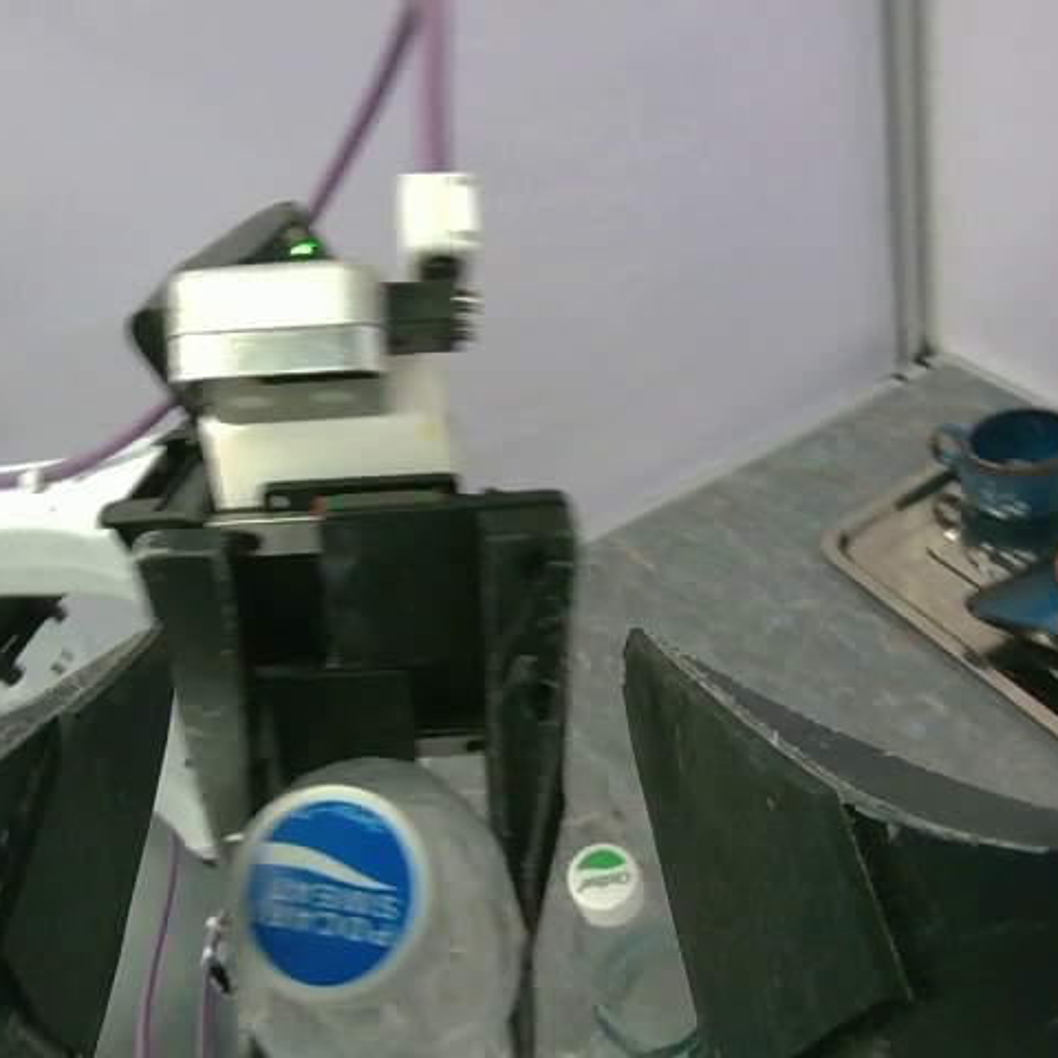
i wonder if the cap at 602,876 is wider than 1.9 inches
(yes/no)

no

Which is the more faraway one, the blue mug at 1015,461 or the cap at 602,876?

the blue mug

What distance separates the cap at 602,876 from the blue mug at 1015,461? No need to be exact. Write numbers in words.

twenty-two inches

